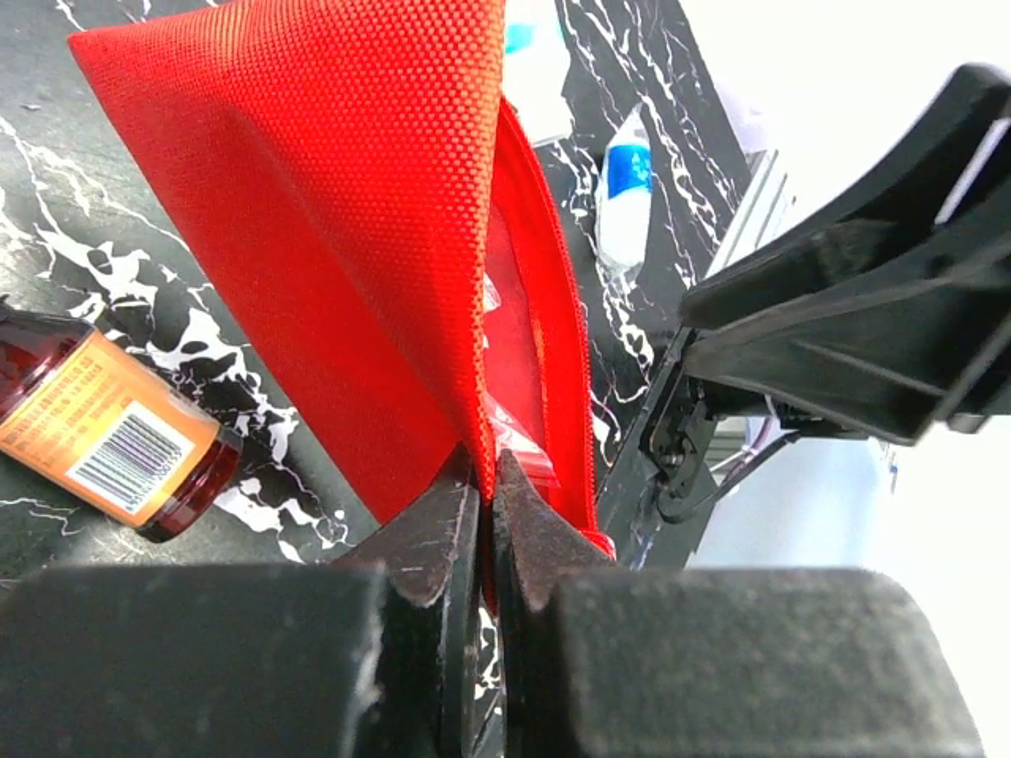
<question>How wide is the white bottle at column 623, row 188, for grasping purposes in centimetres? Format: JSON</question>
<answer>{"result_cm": 3.5}</answer>
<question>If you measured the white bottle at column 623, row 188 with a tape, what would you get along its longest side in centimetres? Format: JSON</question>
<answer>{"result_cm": 10.2}</answer>
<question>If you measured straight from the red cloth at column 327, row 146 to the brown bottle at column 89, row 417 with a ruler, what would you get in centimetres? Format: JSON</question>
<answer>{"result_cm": 12.8}</answer>
